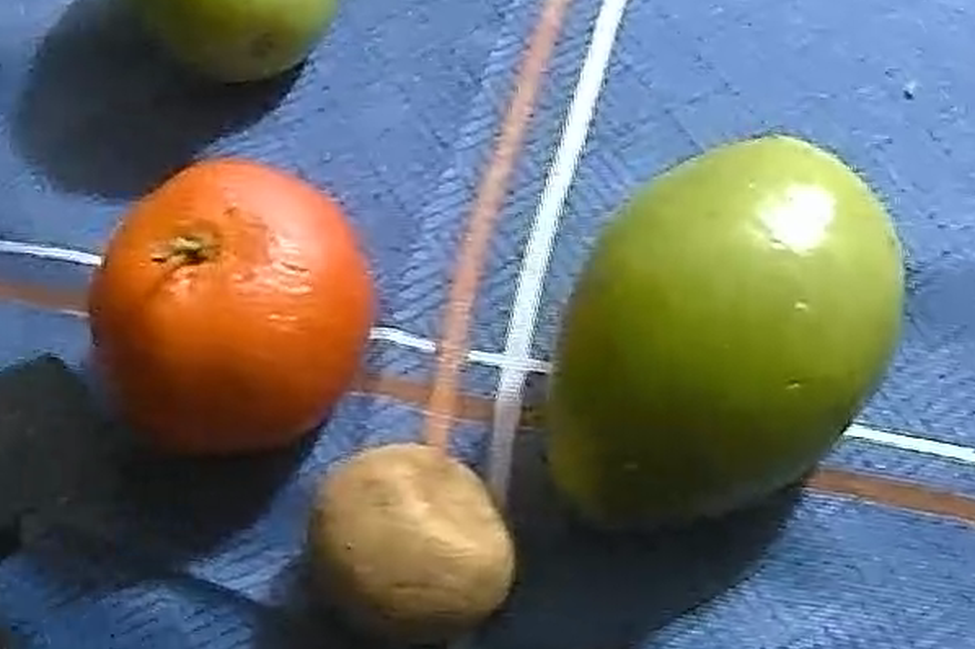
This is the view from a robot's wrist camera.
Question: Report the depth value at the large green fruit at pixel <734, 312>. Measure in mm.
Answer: 108

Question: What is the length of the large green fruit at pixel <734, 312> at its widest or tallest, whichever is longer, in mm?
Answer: 51

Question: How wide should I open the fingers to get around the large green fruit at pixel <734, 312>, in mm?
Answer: 36

